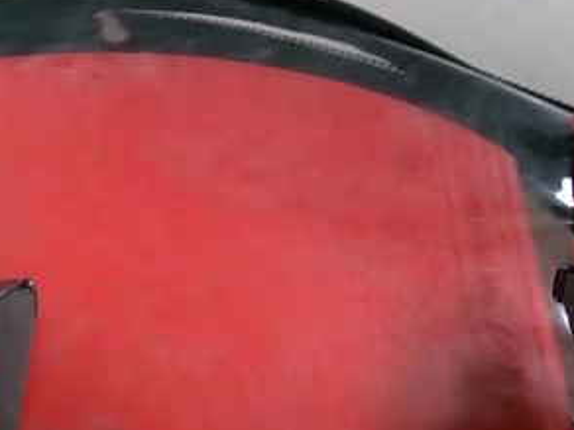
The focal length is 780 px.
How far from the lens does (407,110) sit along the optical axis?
13.1 centimetres

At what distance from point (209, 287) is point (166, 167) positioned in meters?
0.02

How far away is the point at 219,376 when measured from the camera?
0.350 feet

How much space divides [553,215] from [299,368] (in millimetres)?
45

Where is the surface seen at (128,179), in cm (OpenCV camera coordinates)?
(-2.6, -0.6, 12.4)

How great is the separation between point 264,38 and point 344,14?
0.02 meters

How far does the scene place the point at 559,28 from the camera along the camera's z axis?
7.14 inches

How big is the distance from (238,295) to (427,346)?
2.8cm

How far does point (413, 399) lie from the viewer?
4.26 inches

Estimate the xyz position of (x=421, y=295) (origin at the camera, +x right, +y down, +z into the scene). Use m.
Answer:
(0.020, 0.012, 0.117)

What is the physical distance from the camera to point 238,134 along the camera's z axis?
130 millimetres

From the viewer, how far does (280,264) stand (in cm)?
11.9

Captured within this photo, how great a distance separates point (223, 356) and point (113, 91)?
5.3 cm

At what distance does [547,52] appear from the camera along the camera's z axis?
0.18 metres

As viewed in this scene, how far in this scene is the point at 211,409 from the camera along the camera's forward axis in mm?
104

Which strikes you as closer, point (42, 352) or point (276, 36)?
point (42, 352)

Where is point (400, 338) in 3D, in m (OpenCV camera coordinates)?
(0.016, 0.018, 0.113)

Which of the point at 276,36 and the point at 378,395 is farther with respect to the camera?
the point at 276,36

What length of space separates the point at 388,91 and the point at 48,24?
6.1 centimetres

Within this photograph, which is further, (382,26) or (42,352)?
(382,26)

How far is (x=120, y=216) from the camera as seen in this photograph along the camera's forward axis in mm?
120
